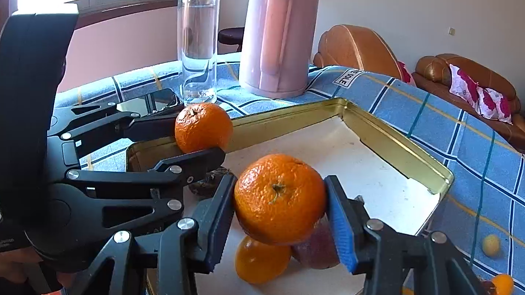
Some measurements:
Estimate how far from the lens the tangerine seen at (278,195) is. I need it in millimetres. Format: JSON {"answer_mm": 94}
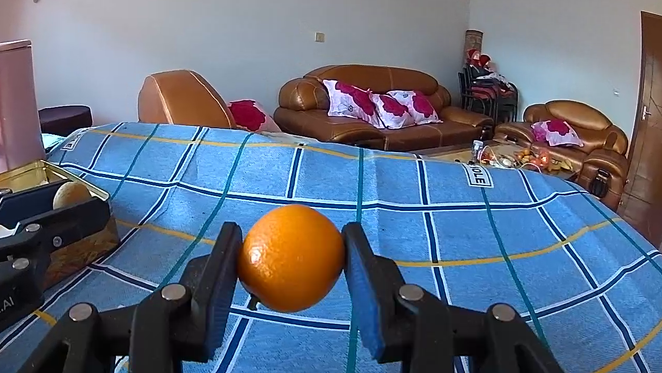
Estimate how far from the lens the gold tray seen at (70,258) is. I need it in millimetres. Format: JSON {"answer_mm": 224}
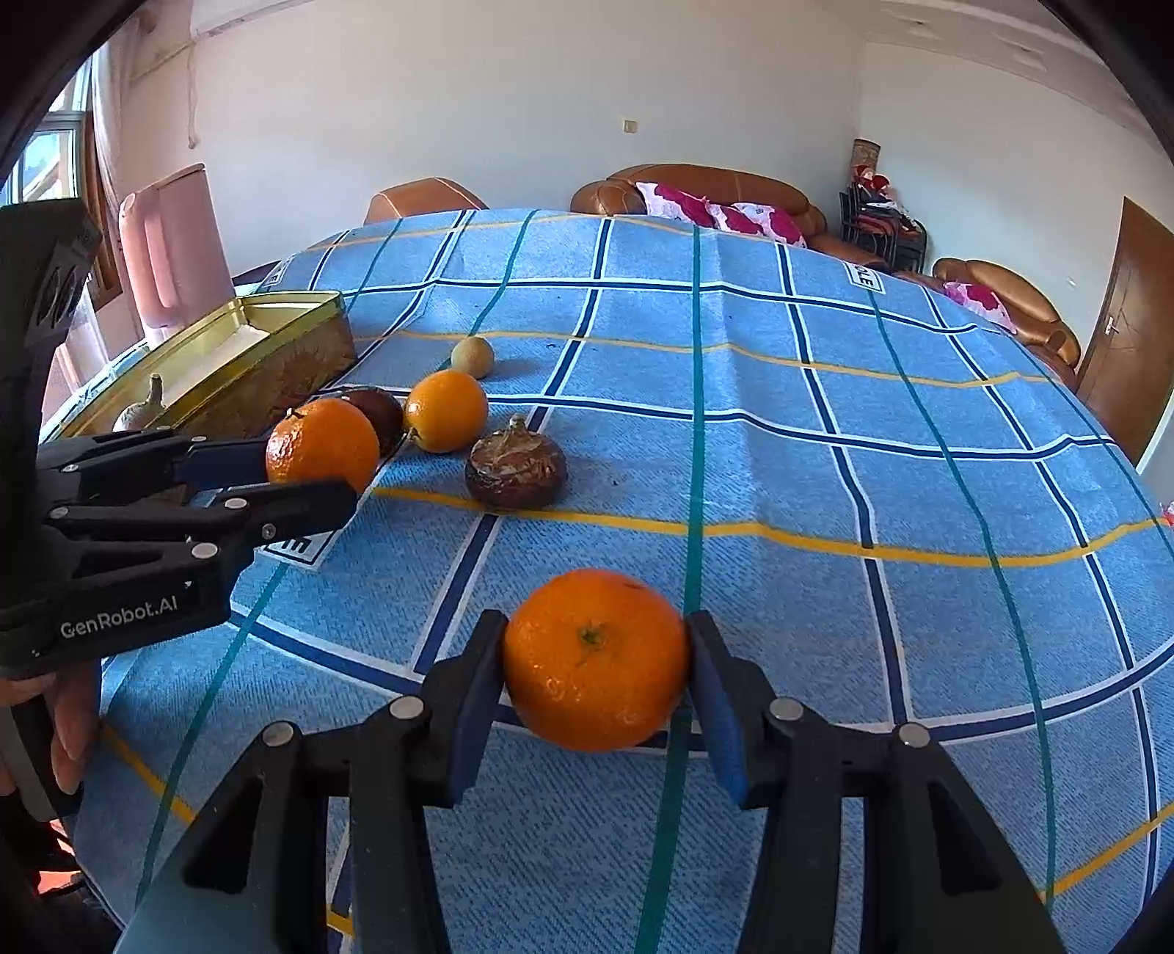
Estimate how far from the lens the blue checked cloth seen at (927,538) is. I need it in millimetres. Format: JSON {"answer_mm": 163}
